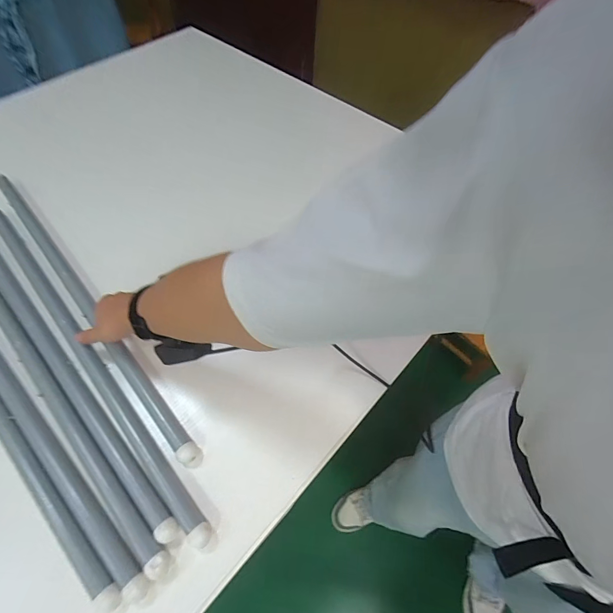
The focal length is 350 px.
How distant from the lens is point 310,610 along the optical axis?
107.6cm

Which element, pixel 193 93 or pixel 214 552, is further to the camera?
pixel 193 93

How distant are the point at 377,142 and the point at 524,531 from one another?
4.291 feet

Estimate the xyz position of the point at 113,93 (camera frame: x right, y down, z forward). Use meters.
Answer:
(-0.634, -0.694, 1.165)

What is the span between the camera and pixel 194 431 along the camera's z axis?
50.1cm

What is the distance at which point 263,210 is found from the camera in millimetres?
1598

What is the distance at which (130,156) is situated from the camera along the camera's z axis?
51.26 inches

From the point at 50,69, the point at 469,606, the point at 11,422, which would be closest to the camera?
the point at 11,422

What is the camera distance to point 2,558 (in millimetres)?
516

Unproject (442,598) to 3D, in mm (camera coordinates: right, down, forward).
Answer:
(423, 916, 1086)

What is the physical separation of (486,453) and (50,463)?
588mm

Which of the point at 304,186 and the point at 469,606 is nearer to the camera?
the point at 469,606

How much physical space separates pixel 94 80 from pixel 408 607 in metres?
1.937

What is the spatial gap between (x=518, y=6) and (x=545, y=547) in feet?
6.705

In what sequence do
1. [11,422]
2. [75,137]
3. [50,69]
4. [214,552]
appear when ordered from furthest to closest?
[50,69] → [75,137] → [11,422] → [214,552]

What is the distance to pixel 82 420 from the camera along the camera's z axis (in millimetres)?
488

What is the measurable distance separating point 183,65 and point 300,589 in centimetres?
174.0

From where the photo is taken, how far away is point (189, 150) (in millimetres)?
1335

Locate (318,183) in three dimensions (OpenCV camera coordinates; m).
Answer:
(0.046, -0.515, 1.499)

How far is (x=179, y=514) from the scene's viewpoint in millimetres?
425

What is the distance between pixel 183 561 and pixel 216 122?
1.299 meters

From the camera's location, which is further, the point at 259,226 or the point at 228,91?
the point at 259,226

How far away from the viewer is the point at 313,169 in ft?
4.769
